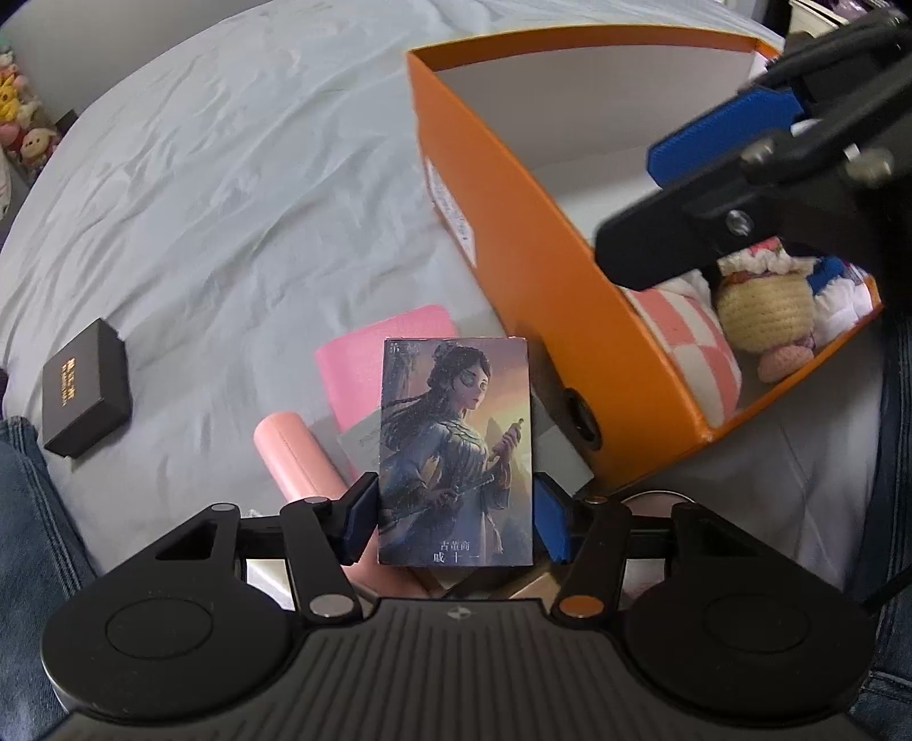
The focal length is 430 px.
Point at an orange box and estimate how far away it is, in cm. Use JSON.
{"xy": [536, 127], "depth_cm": 25.0}
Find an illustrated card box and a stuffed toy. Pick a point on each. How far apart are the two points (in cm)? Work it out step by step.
Illustrated card box: pixel (454, 404), depth ≈ 14.3 cm
Stuffed toy: pixel (764, 299), depth ≈ 16.0 cm
Gap in the image plane ≈ 15.1 cm
Depth gap = 16.0 - 14.3 = 1.7 cm
Distance = √(gap in the image plane² + depth gap²) = √(15.1² + 1.7²) = 15.2 cm
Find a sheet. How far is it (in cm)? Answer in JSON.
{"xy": [239, 204], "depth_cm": 30.7}
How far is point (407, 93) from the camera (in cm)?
36.1
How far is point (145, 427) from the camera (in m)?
0.229
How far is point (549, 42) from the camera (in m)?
0.189
